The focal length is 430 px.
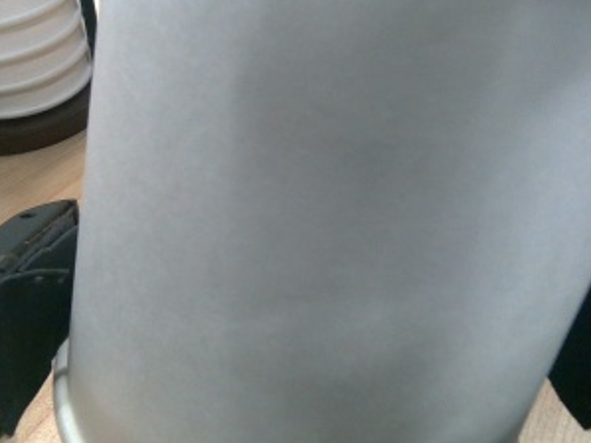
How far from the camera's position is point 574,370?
0.231 feet

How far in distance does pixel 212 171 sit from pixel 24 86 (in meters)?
0.190

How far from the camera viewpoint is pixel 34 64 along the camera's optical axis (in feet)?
0.600

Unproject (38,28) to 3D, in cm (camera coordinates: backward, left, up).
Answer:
(-17.7, 11.2, 8.4)

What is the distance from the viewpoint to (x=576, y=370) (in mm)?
70

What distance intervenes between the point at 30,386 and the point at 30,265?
20mm

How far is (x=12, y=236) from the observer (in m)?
0.071

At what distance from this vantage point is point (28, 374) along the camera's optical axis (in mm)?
67

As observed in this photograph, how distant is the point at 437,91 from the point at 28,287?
66 mm

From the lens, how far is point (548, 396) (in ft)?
0.504

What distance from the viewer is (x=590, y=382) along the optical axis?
68mm

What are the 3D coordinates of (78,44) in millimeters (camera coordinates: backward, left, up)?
(-201, 106, 87)

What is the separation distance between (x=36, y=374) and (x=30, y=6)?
0.549 feet

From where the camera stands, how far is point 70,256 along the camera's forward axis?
7.7 cm

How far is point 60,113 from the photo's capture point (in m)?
0.200

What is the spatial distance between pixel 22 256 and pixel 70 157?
0.150m

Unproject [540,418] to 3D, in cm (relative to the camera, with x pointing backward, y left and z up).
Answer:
(-14.8, -8.0, -6.5)
